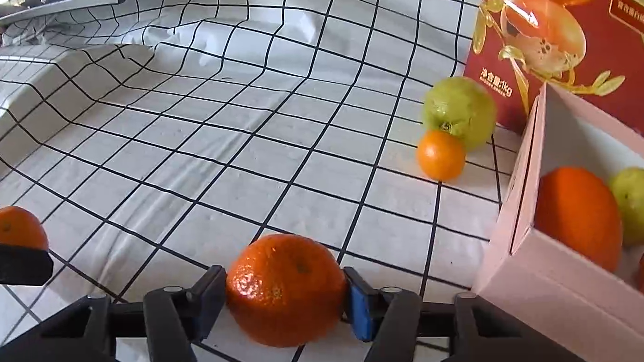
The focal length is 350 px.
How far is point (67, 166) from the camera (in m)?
0.24
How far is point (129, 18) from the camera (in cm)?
42.0
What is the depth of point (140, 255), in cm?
18.0
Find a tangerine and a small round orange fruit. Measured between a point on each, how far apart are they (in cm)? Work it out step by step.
Tangerine: at (439, 154), depth ≈ 20.6 cm
Small round orange fruit: at (285, 288), depth ≈ 11.0 cm
Gap across the image ≈ 11.6 cm
Depth gap = 20.6 − 11.0 = 9.6 cm
Total distance = √(gap across the image² + depth gap²) = √(11.6² + 9.6²) = 15.1 cm
